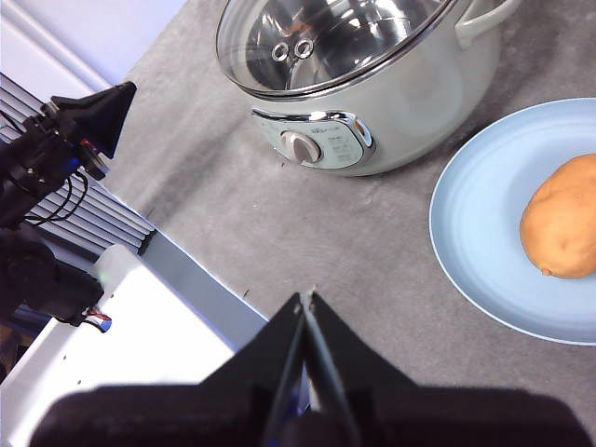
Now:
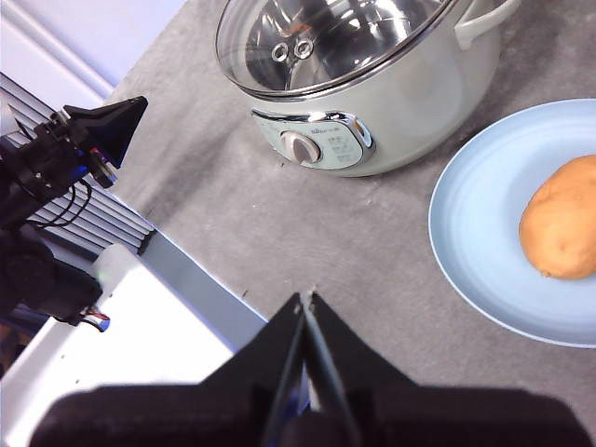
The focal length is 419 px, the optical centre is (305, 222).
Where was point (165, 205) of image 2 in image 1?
[165, 205]
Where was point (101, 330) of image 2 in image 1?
[103, 330]
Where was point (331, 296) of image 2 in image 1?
[332, 296]
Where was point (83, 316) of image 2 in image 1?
[84, 316]
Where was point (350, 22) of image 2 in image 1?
[350, 22]
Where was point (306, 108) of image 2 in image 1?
[306, 108]
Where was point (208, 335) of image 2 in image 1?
[209, 335]
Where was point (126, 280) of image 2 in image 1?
[127, 281]
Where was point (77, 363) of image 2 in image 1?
[79, 363]
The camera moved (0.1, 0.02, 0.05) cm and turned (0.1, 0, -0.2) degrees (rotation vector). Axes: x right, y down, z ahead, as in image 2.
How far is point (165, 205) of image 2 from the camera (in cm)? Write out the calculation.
In image 1: (165, 205)
Lens distortion: small
Without the rotation = (165, 205) rotated by (-0.1, 0, 0.2) degrees = (165, 205)
Shift in x = 165 - 165 = 0 px, too small to triangulate
Estimated depth ~ 56.7 cm
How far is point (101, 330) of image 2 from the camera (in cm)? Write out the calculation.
In image 1: (103, 330)
Lens distortion: small
Without the rotation = (103, 330) rotated by (-0.1, 0, 0.2) degrees = (103, 330)
Shift in x = 103 - 101 = 2 px, too small to triangulate
Estimated depth ~ 52.0 cm
